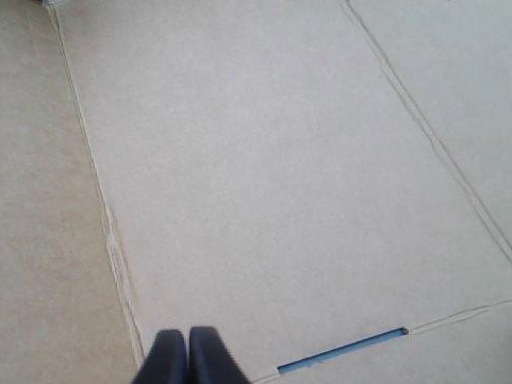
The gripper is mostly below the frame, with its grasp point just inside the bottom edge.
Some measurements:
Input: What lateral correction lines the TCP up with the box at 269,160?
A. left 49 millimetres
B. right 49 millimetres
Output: B.
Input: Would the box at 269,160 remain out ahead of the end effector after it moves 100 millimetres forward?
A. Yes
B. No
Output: A.
